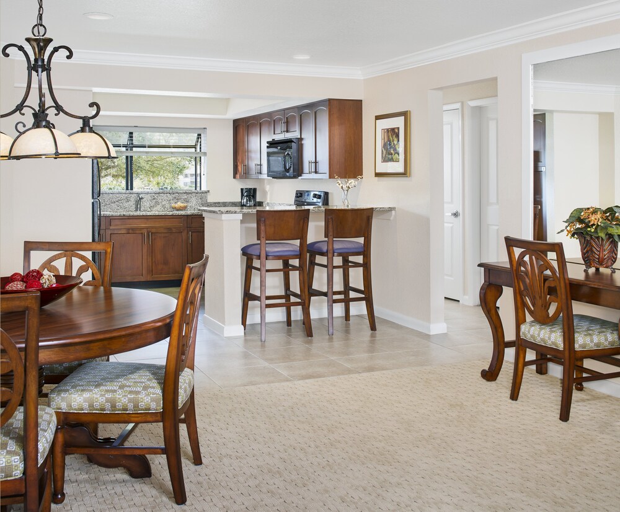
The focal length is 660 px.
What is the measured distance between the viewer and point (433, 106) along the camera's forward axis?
5.16 metres

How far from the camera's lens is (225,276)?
17.1ft

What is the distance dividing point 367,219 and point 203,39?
1845 mm

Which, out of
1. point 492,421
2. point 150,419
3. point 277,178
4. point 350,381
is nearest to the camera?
point 150,419

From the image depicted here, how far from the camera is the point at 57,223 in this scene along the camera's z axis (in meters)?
5.23

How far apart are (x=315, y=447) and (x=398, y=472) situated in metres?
0.43

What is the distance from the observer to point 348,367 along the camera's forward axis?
432 cm

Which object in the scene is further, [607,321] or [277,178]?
[277,178]

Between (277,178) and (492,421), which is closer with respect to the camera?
(492,421)

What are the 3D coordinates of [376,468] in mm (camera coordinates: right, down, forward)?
(277, 892, 2760)

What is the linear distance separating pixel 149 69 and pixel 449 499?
412 centimetres

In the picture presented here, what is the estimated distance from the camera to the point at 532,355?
172 inches

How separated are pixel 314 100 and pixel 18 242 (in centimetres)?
283

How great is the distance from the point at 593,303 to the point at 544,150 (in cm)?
120

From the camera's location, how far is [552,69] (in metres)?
4.04

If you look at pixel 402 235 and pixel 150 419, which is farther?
pixel 402 235

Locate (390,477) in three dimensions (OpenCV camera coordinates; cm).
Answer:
(33, 90, 267)

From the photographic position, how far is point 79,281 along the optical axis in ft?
9.01

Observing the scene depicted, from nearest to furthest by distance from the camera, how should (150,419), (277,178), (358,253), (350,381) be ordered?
(150,419) → (350,381) → (358,253) → (277,178)

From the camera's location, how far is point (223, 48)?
4934 mm

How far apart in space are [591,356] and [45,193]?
410cm

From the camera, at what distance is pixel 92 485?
2.61m

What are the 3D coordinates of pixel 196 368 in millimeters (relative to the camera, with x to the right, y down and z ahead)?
(-748, 740, 4316)
